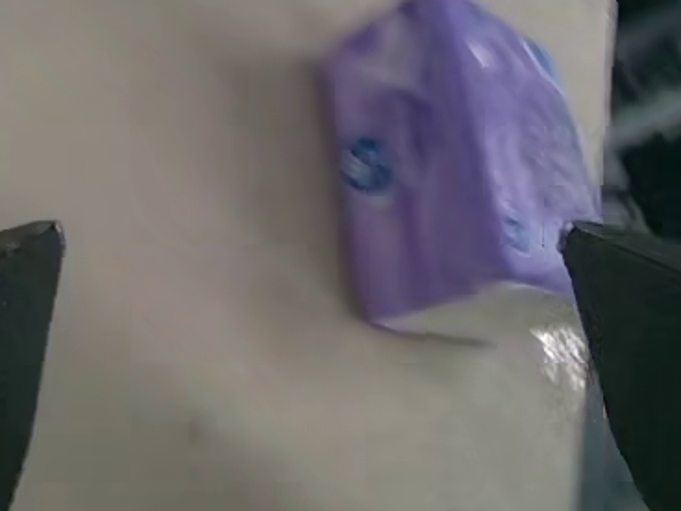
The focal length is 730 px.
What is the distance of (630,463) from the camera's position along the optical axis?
8.9 centimetres

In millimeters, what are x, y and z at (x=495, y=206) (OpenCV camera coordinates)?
(42, -14, 208)

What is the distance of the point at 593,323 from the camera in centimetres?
10.0

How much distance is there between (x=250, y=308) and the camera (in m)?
0.191

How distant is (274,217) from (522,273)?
7.0 centimetres

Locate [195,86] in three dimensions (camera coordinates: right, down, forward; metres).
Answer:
(-0.042, -0.050, 0.209)

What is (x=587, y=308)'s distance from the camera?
0.331ft

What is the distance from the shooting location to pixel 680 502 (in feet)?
0.263

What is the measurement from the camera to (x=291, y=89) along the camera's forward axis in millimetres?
241

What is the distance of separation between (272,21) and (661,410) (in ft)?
0.657

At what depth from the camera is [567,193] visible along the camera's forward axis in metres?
0.246

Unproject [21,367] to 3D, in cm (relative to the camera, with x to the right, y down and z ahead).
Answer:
(-3.6, 1.3, 8.0)

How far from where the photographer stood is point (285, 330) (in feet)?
0.648

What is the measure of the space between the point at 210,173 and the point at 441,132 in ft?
0.231

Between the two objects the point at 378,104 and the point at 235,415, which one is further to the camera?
the point at 378,104

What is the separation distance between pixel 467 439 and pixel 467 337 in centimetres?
3.6

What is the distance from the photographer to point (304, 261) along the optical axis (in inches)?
8.40

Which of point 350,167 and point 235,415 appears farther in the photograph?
point 350,167

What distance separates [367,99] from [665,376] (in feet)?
0.574

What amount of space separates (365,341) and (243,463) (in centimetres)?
6.3
